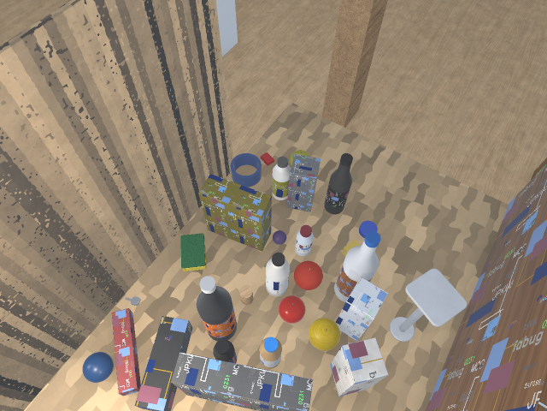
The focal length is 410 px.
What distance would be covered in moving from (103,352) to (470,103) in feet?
7.482

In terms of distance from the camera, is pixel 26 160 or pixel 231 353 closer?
pixel 231 353

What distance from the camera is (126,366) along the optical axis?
95.8cm

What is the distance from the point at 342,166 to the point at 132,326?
25.92 inches

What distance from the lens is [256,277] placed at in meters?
1.118

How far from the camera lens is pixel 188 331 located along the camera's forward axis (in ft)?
3.287

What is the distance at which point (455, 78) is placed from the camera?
8.167 ft

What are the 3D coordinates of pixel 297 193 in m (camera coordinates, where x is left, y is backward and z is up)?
(-0.066, -1.161, 0.032)

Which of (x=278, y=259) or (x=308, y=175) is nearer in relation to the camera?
(x=278, y=259)

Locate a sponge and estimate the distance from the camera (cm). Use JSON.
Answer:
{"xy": [193, 252], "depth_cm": 112.4}

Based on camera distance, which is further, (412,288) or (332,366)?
(332,366)

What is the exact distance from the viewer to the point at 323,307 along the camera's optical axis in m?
1.078

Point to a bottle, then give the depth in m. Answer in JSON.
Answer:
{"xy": [225, 351], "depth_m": 0.887}

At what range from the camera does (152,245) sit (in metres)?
1.740

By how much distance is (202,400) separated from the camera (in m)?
0.960

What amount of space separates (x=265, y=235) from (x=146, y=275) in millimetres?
338

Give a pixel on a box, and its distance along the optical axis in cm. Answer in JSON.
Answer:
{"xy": [237, 211], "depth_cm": 102.2}

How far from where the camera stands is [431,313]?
0.817 meters

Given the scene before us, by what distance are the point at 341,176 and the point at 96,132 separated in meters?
0.685

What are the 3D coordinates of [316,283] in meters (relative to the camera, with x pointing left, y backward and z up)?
(-0.110, -1.058, -0.200)
